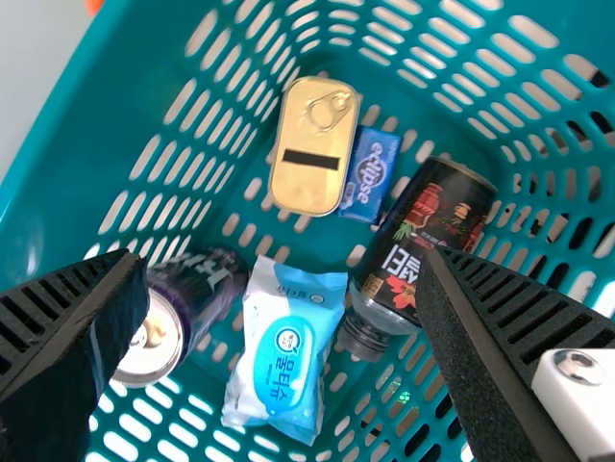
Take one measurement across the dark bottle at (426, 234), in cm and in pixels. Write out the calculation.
Physical span ≈ 16.4 cm
Endpoints: (351, 354), (468, 168)
Span in the image = √((468 − 351)² + (354 − 168)²) = 220 px
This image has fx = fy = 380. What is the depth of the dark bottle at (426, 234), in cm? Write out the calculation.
Depth = focal length × physical span / span in the image = 380 × 16.4 / 220 = 28.3 cm
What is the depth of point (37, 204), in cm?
14.3
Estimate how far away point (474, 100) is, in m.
0.27
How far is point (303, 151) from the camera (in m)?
0.28
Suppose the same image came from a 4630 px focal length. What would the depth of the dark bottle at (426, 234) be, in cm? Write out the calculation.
Depth = focal length × physical span / span in the image = 4630 × 16.4 / 220 = 345.1 cm
